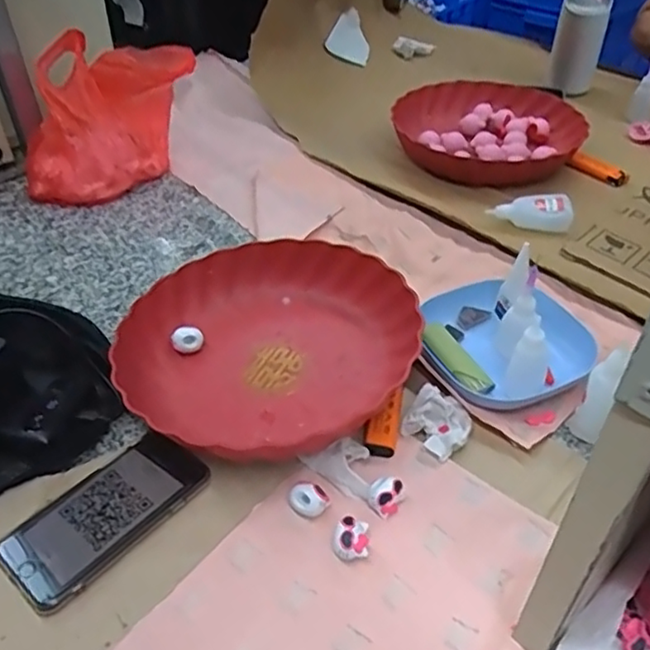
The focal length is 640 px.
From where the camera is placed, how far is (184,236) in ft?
2.382

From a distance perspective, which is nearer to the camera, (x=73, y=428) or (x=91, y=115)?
(x=73, y=428)

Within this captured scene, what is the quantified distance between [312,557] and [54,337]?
0.271 meters

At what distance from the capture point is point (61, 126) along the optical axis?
78.2cm

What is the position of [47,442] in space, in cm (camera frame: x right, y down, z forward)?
(-20.6, 8.7, 47.2)

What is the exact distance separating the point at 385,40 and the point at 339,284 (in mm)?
781

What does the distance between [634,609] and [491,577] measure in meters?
0.083

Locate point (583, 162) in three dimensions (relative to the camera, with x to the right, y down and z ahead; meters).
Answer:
(0.330, -0.208, 0.815)

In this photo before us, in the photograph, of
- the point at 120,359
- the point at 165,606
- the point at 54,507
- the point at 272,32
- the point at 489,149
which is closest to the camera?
the point at 165,606

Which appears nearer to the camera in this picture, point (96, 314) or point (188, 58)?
point (96, 314)

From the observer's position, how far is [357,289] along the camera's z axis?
59.3cm

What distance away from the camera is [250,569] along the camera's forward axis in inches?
16.51

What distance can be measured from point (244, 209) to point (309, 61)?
46.3cm

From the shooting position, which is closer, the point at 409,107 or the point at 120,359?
the point at 120,359

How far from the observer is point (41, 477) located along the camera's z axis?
0.459m

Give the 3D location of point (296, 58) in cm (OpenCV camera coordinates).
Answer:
(-4.9, -45.6, 109.0)

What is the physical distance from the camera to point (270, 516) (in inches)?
17.63

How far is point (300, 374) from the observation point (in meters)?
0.540

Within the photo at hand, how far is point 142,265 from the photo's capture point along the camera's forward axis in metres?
0.685

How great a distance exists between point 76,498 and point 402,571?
0.234m

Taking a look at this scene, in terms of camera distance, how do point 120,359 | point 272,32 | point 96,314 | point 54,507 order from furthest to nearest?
point 272,32
point 96,314
point 120,359
point 54,507

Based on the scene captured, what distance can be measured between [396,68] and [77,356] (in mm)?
874

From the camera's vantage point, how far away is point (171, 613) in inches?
15.62
